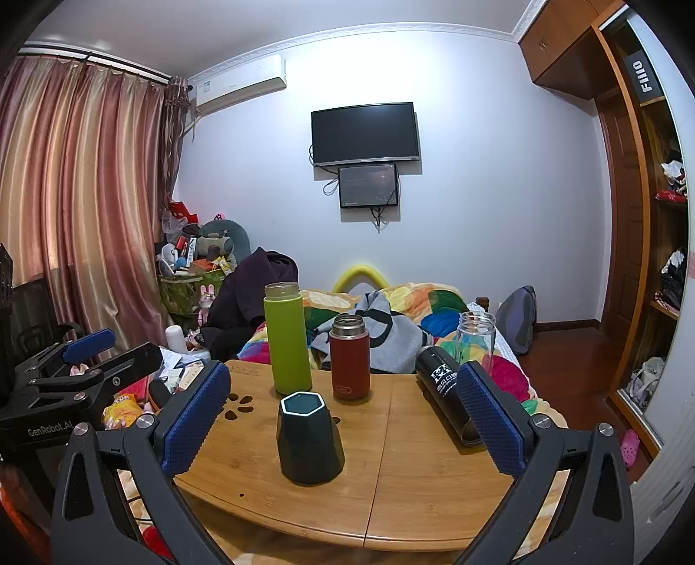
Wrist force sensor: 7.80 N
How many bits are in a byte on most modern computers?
Eight bits
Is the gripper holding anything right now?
No, the gripper's jaws are open and nothing is held between them.
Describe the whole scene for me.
This is a lived-in bedroom with a wooden table in the foreground holding several drink containers, one of them lying on its side. Behind it is a bed piled with colourful bedding and clothes, and screens hang on the pale wall. Striped curtains cover the left side, and open shelves stand on the right.
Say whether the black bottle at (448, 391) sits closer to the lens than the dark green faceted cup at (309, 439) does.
No.
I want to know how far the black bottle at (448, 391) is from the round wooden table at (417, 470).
Close to 113mm.
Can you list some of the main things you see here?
There is a wooden table with bottles and cups, a bed with colourful bedding, curtains, a wall-mounted screen, an air conditioner and open shelves.
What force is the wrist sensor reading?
The wrist force sensor reads 7.80 N.
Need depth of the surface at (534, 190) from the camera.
1500mm, roughly.
